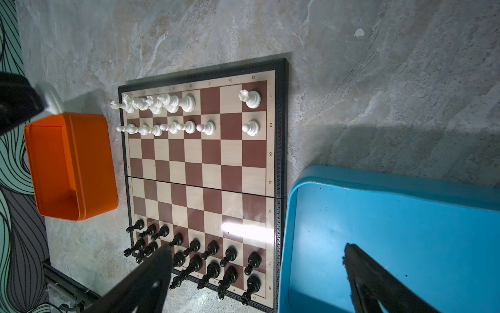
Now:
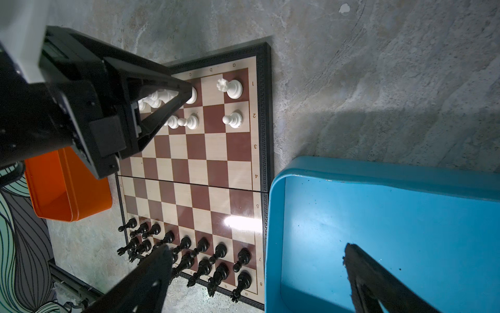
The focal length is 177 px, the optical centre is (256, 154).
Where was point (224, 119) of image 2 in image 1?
[244, 127]
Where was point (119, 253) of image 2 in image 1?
[126, 255]
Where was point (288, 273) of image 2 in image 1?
[296, 278]
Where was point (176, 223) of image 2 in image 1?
[185, 225]
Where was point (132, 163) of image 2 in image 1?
[144, 165]
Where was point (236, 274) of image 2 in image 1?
[245, 277]
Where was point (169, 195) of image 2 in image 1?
[180, 198]
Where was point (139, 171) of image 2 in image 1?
[151, 173]
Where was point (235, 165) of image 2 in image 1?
[249, 171]
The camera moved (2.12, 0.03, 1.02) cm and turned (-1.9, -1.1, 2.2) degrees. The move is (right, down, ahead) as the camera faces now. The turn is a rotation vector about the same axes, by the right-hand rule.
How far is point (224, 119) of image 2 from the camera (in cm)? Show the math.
Match in image 1: (244, 127)
Lens distortion: small
With the camera's turn undone = (244, 127) rotated by (1.9, 1.1, -2.2) degrees = (246, 121)
Disparity in x = 246 − 224 = 22 px
Pixels from centre = 246 − 256 = -10 px
Depth = (focal length × move right − pixels from centre × move ahead) / disparity = (177 × 2.12 − (-10) × 1.02) / 22 = (375.24 − (-10.2)) / 22 = 385.44 / 22 = 17.5 cm
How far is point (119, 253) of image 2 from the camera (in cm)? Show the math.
Match in image 1: (126, 255)
Lens distortion: small, but non-square pixels can throw off triangulation
Estimated depth ≈ 28.9 cm
